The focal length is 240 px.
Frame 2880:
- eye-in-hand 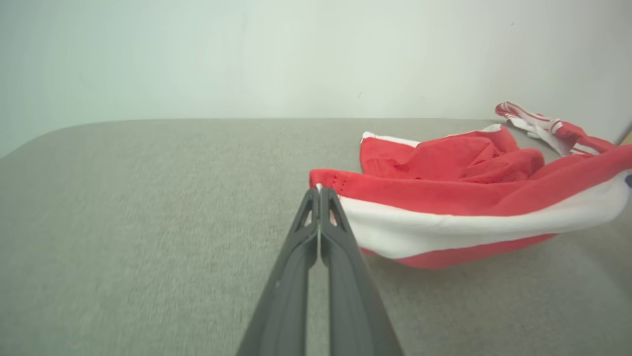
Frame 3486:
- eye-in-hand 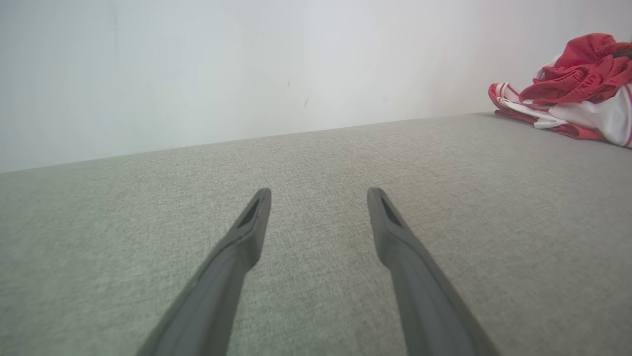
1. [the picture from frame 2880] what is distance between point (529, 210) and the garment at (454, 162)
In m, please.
0.128 meters.
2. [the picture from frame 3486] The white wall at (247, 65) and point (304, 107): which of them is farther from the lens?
Point (304, 107).
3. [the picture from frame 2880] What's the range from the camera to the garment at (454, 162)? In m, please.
0.265 meters.
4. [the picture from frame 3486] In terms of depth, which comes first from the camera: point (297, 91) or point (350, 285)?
Point (350, 285).
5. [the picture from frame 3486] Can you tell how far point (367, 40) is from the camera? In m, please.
0.476 meters.
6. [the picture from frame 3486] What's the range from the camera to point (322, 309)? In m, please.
0.149 meters.
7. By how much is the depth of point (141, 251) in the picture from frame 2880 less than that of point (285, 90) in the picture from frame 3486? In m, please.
0.276 meters.
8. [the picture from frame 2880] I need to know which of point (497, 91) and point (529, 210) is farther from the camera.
Point (497, 91).
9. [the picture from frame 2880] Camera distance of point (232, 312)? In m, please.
0.161 meters.
